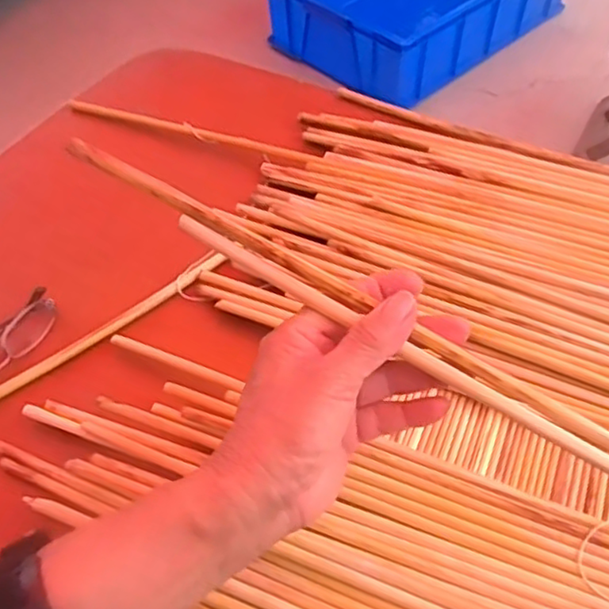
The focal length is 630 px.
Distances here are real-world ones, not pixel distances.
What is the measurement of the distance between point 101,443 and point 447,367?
0.26m

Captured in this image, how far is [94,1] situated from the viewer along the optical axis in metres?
1.64

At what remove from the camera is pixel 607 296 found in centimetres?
51.6

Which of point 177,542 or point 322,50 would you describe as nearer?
point 177,542

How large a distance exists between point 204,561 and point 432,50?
1.26 m

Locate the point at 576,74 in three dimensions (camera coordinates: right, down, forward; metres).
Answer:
(0.610, -0.512, 1.425)

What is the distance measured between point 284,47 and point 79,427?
1.24 metres

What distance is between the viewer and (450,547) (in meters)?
0.39

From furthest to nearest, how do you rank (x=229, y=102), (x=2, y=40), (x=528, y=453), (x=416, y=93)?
(x=2, y=40), (x=416, y=93), (x=229, y=102), (x=528, y=453)

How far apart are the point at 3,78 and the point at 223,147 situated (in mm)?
959

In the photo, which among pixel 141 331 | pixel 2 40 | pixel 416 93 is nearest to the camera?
pixel 141 331

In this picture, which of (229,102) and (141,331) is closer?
(141,331)

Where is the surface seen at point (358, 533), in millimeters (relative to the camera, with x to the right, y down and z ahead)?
(35, 149, 398)

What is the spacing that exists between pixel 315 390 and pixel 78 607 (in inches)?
5.22

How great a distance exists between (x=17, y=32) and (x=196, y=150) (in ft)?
3.56

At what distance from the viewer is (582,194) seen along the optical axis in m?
0.60

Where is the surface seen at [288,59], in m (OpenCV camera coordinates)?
(-0.033, -0.556, 1.508)

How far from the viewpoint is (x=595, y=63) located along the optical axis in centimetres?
145.0

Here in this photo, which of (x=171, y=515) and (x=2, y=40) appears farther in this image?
(x=2, y=40)

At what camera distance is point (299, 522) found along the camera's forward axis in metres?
0.29

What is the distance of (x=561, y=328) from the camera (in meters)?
0.49

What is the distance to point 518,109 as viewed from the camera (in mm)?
1361

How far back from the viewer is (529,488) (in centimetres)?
42.2
